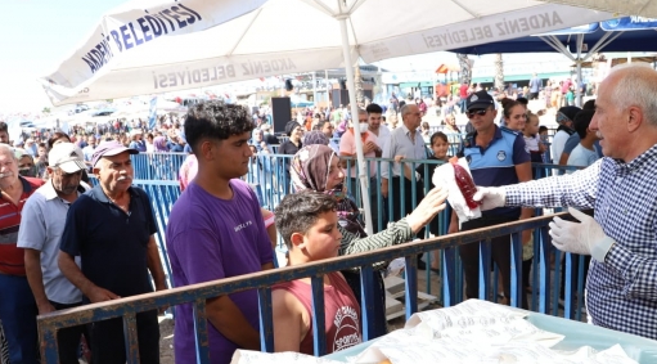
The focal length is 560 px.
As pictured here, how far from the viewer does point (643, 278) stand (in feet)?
6.36

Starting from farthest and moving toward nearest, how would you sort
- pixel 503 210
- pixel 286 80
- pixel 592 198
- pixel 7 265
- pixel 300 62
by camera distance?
1. pixel 286 80
2. pixel 300 62
3. pixel 503 210
4. pixel 7 265
5. pixel 592 198

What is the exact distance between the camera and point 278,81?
59118 millimetres

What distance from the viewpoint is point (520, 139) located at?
460cm

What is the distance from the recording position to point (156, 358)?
369 cm

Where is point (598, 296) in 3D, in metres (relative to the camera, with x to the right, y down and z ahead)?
(1.10, 0.47, 2.26)

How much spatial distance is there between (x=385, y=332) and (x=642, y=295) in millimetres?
1019

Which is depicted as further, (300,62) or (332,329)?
(300,62)

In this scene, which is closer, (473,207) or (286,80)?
(473,207)

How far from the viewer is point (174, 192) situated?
224 inches

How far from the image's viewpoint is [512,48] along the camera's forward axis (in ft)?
32.6

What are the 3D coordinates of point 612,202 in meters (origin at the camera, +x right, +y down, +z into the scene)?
(1.15, 0.08, 2.23)

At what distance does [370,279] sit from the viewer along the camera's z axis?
2.06 m

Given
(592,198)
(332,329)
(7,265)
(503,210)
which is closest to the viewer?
(332,329)

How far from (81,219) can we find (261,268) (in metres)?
1.38

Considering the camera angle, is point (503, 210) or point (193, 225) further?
point (503, 210)

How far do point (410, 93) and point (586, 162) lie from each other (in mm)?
44766

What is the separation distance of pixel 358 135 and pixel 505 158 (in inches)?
61.3

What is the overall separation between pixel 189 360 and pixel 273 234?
1.90m

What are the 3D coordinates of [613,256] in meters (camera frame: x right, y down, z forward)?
(1.05, 0.27, 2.02)

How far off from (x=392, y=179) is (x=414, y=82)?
143ft

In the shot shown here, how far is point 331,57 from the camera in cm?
662

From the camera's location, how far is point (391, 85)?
51.8 metres
